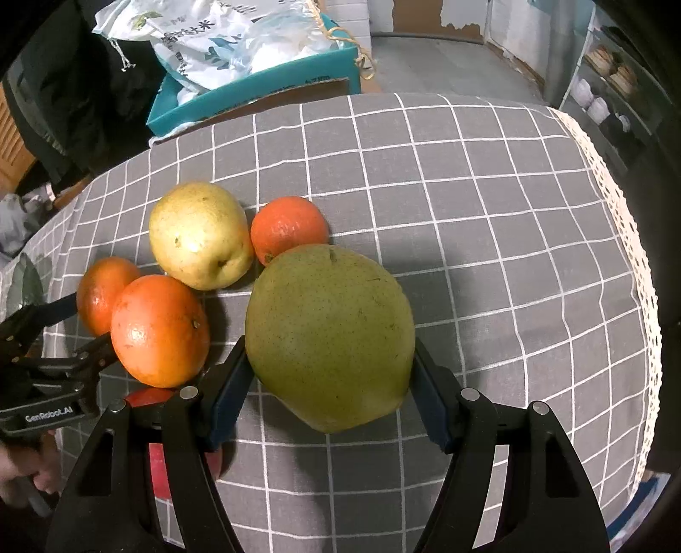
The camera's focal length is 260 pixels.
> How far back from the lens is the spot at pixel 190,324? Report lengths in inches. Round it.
Approximately 5 inches
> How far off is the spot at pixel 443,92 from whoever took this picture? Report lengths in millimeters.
Approximately 722 millimeters
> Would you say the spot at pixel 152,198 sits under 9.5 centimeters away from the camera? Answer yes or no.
No
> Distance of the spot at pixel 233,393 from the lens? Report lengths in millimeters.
Approximately 82 millimeters
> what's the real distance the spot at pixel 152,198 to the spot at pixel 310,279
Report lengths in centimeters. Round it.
Approximately 21 centimeters
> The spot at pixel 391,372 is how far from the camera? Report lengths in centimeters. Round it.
Approximately 9 centimeters
